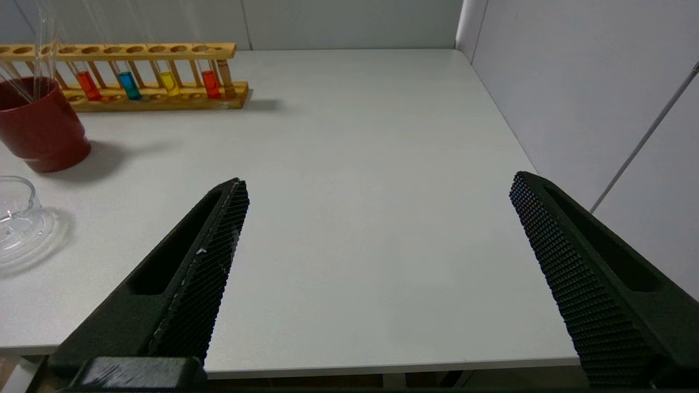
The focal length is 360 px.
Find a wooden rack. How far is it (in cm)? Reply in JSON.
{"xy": [214, 53], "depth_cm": 47.7}
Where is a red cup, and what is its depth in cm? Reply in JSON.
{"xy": [42, 130], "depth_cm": 39.5}
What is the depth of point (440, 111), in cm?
53.6
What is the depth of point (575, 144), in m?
0.363
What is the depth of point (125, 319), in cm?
7.1
